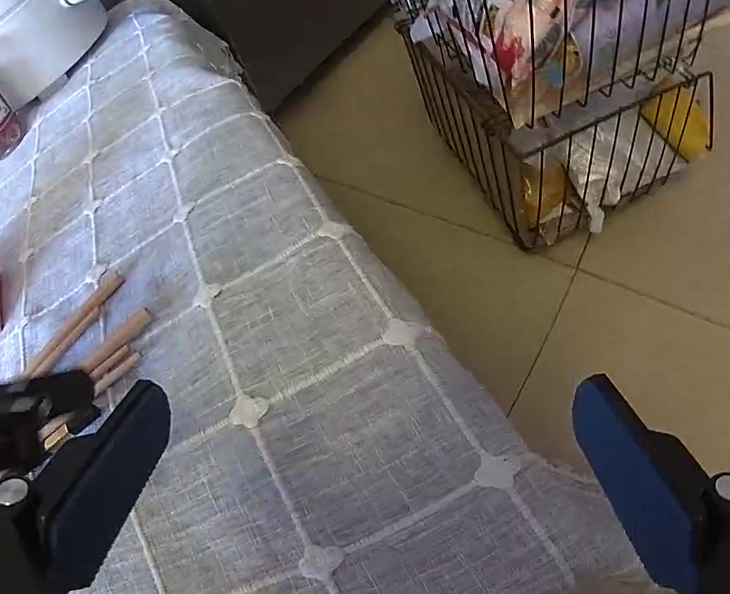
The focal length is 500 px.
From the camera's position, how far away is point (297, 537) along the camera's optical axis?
0.584ft

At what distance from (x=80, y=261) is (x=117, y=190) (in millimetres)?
62

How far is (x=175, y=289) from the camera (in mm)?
262

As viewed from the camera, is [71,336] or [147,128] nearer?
[71,336]

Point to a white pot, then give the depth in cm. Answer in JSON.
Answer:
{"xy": [16, 25], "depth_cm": 38.6}

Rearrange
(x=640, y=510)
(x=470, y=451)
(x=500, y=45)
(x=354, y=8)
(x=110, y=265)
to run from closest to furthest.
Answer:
(x=640, y=510)
(x=470, y=451)
(x=110, y=265)
(x=500, y=45)
(x=354, y=8)

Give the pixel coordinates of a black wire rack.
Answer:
(585, 33)

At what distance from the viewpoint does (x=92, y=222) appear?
0.320 metres

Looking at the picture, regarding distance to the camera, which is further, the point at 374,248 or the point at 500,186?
the point at 374,248

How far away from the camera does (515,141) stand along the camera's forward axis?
39.0 centimetres

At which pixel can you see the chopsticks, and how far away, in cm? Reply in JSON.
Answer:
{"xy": [123, 333], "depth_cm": 25.2}

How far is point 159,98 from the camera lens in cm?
38.1

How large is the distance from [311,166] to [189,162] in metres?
0.453

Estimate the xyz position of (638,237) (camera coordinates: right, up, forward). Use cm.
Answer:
(34.1, 6.8, 55.5)

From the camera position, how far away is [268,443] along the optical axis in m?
0.202

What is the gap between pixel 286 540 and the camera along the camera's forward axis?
0.586 feet

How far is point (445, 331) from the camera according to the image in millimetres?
572

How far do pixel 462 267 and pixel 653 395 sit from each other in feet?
0.908

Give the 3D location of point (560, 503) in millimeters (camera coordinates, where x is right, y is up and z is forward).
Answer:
(71, -78, 164)

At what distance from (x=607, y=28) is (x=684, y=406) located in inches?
15.45
